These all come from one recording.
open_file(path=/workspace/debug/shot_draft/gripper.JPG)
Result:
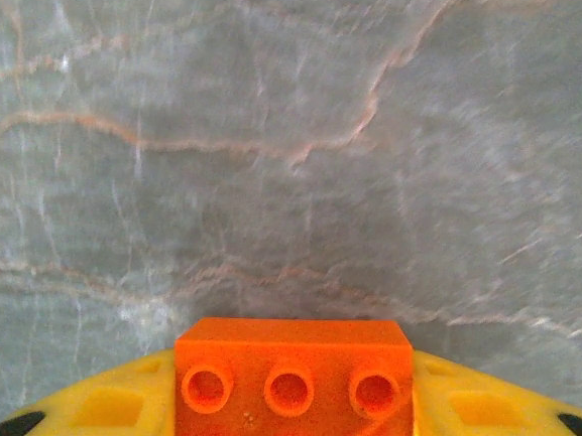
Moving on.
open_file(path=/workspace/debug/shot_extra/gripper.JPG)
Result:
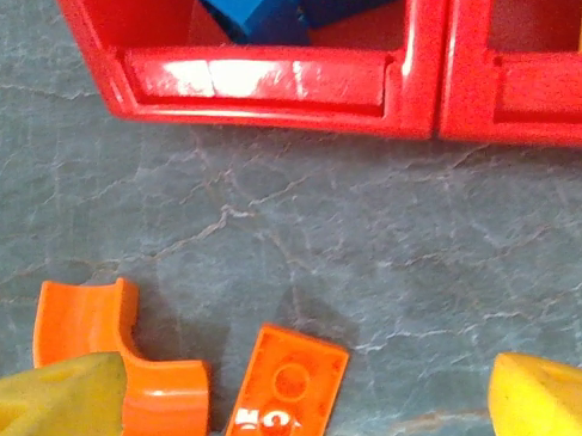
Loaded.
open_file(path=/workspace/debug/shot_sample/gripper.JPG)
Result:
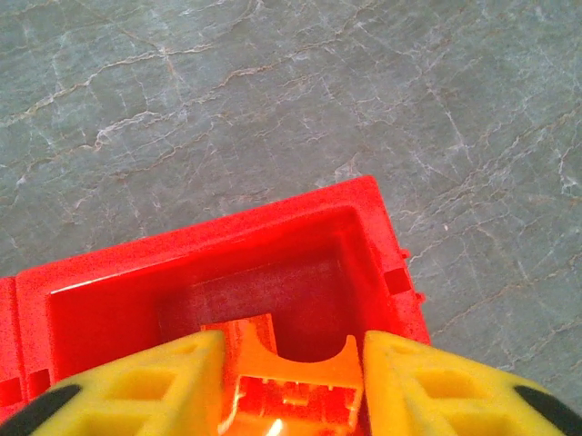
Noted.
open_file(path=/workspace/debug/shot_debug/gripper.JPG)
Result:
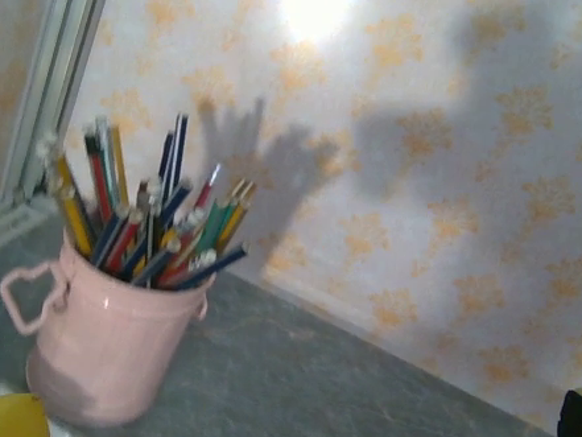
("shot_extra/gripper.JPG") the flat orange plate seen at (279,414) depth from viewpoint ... 164 millimetres
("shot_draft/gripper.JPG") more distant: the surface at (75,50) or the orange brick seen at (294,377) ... The surface at (75,50)
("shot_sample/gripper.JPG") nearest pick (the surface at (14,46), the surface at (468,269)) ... The surface at (468,269)
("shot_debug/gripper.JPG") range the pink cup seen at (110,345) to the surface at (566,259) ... 458 millimetres
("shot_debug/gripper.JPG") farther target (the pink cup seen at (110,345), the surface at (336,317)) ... The surface at (336,317)
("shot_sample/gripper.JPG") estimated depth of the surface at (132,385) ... 71 millimetres
